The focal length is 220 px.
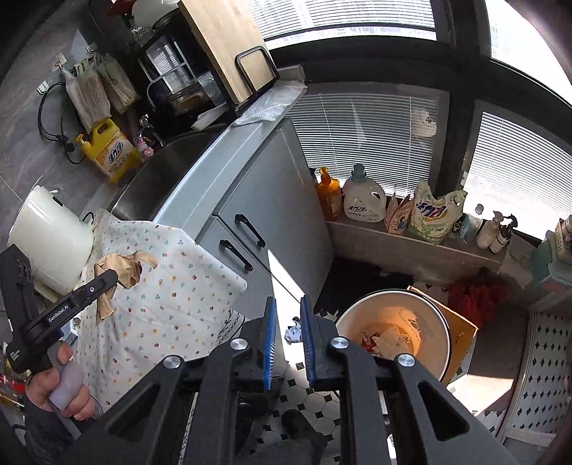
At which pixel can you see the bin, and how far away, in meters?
[393,322], 0.509 meters

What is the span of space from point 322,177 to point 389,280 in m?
0.646

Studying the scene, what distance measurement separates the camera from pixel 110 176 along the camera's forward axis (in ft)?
1.747

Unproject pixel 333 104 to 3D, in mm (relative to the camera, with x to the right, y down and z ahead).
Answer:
(141, -421, 549)

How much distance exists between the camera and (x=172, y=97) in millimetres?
450

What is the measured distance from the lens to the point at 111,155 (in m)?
0.505

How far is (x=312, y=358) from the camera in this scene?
74mm

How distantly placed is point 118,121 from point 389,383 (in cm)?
89.5

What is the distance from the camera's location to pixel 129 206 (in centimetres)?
54.4

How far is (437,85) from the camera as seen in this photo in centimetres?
33.6

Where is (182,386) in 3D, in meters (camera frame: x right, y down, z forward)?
(-0.035, 0.048, 0.057)

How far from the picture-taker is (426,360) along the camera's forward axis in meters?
0.362

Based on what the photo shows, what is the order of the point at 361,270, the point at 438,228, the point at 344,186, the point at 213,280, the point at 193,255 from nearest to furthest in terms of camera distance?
the point at 193,255, the point at 213,280, the point at 438,228, the point at 344,186, the point at 361,270

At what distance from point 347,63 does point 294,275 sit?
671mm

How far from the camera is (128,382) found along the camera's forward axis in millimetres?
225

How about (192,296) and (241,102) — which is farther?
(241,102)

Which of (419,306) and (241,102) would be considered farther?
(241,102)

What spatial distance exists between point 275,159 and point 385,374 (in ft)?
1.625
